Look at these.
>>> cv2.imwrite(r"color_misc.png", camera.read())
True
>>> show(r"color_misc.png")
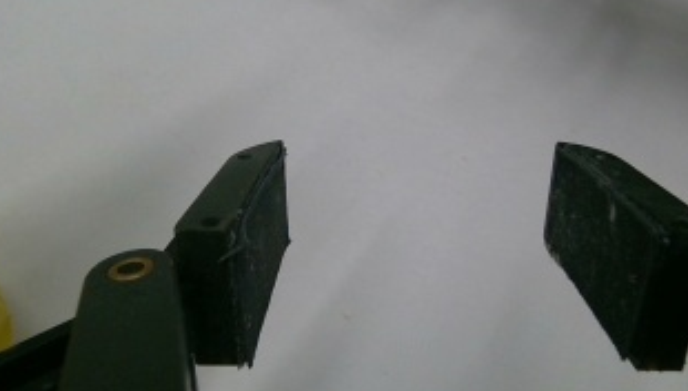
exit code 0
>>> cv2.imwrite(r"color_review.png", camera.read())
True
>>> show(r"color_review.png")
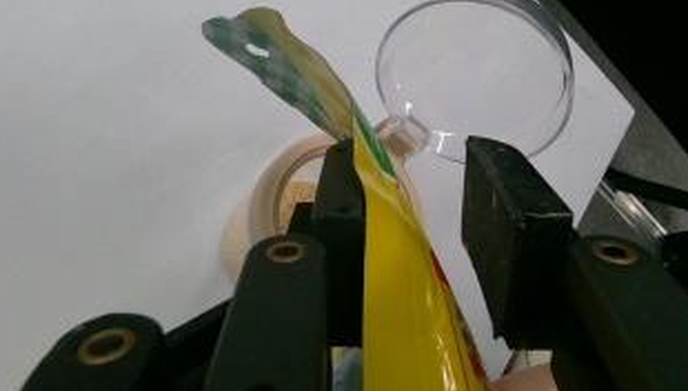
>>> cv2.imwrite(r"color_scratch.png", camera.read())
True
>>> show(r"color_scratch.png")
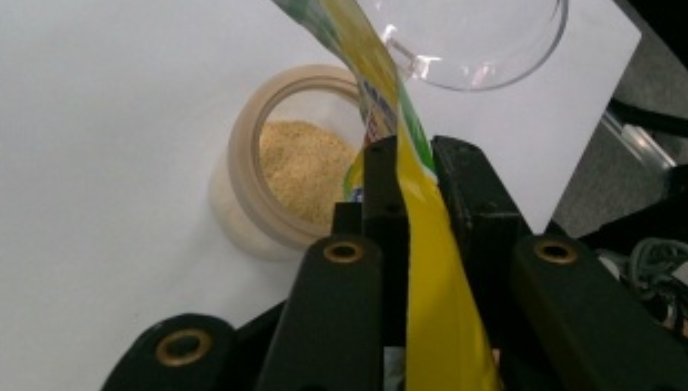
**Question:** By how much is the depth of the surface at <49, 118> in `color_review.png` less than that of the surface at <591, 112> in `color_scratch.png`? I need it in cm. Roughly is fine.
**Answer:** 12 centimetres

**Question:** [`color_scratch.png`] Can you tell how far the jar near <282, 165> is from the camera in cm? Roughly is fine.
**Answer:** 25 centimetres

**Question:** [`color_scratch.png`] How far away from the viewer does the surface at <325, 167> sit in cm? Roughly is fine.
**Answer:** 25 centimetres

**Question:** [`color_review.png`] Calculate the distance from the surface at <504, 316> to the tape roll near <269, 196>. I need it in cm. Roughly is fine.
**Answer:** 14 centimetres

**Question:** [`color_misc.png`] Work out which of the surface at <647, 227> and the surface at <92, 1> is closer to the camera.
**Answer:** the surface at <647, 227>

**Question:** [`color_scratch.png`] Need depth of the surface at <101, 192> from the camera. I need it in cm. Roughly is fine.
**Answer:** 25 centimetres

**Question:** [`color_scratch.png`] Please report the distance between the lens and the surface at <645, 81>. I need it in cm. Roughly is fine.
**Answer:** 140 centimetres

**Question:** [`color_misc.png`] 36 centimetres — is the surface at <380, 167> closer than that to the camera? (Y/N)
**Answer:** Y

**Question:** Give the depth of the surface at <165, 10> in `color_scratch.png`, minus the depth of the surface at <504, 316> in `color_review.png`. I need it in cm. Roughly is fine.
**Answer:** 20 centimetres

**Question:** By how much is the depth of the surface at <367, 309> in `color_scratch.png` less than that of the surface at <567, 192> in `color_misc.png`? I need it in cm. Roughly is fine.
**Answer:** 3 centimetres

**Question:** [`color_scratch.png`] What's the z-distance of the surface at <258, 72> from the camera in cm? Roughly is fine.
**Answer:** 29 centimetres

